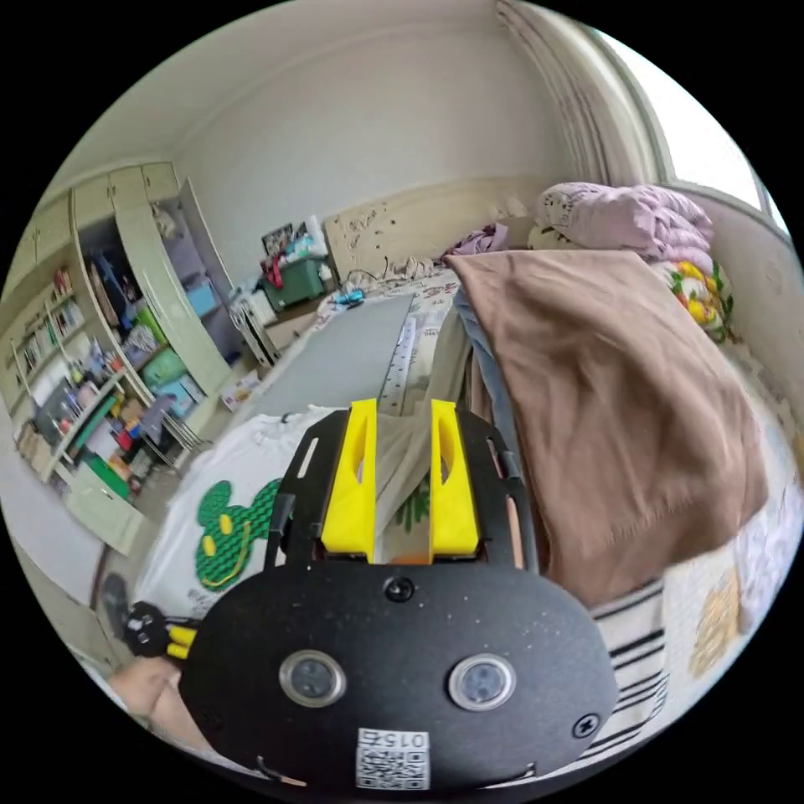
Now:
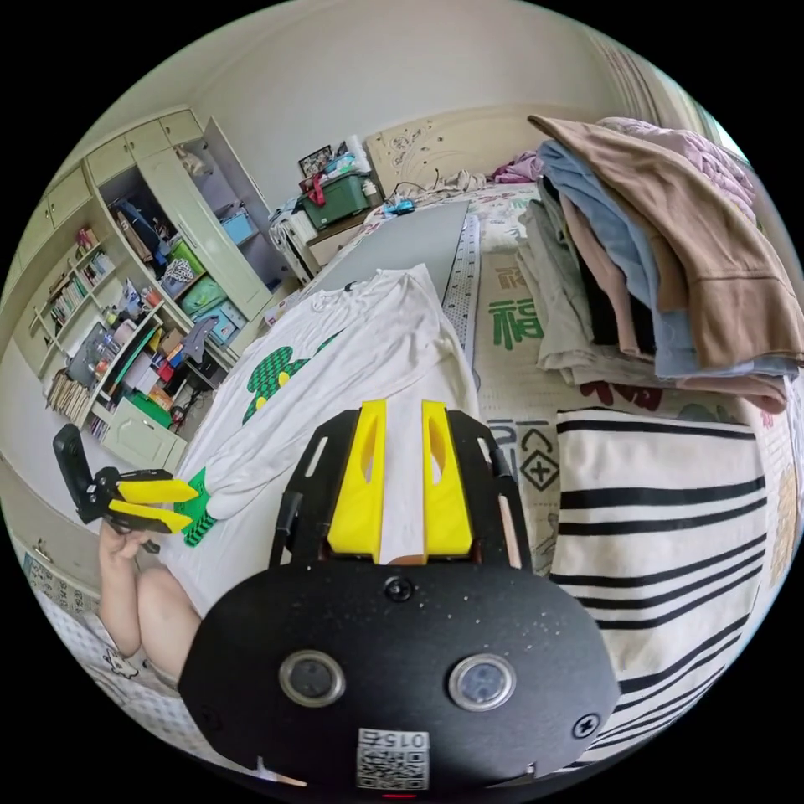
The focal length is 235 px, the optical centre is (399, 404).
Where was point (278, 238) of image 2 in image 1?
[237, 318]
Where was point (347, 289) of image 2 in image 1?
[282, 420]
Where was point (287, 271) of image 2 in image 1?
[247, 347]
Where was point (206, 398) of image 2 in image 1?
[162, 471]
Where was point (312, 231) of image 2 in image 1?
[270, 313]
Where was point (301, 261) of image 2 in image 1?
[259, 342]
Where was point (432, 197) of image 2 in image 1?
[381, 287]
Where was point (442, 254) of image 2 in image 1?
[371, 384]
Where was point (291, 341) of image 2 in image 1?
[232, 475]
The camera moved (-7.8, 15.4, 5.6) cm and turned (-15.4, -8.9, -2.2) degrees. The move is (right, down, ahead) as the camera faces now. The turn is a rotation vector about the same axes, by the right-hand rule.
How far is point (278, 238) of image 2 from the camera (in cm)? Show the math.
Same point in image 1: (237, 318)
Lens distortion: too large to triangulate
Depth by eye: about 147.3 cm
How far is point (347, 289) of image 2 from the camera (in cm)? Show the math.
Same point in image 1: (282, 420)
Lens distortion: too large to triangulate
Depth by eye: about 51.6 cm
